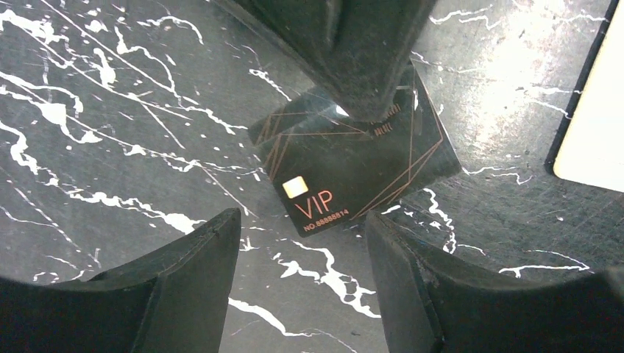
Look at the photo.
Prompt: Looking at the image, does the black VIP card at pixel (353, 165) sit to the right of the end effector?
A: Yes
B: No
Response: A

Prompt: Would the black VIP card at pixel (353, 165) remain out ahead of the end effector after it moves 2.1 inches forward?
A: No
B: Yes
Response: A

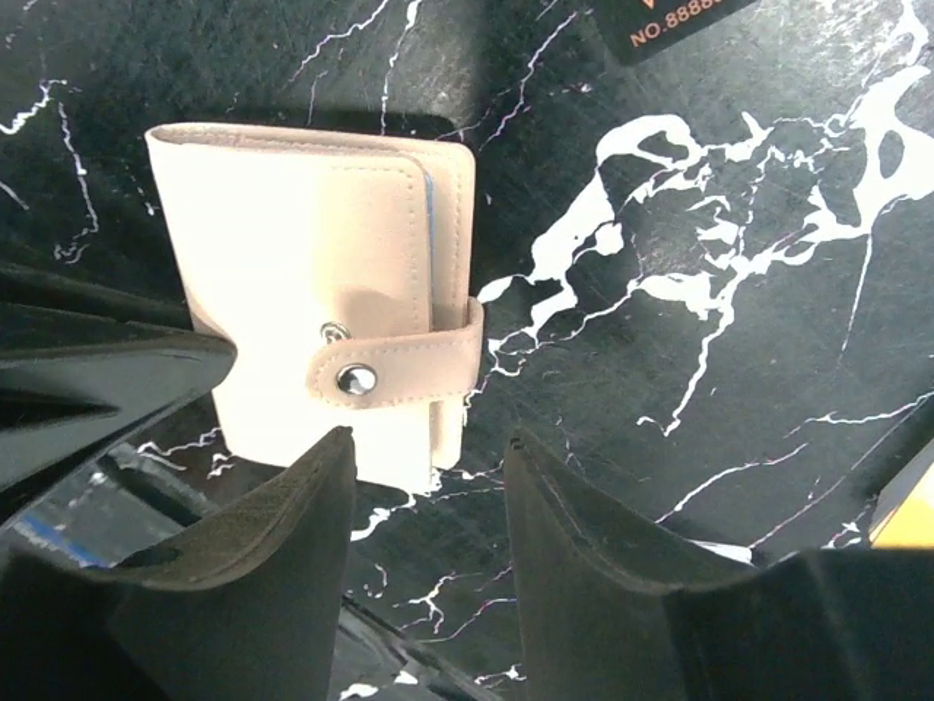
Prompt: Looking at the image, does the cream card holder at pixel (299, 279) sit to the right of the end effector?
A: Yes
B: No
Response: B

Prompt: Would the cream card holder at pixel (299, 279) remain out ahead of the end effector after it moves 1 inch forward?
A: Yes
B: No
Response: A

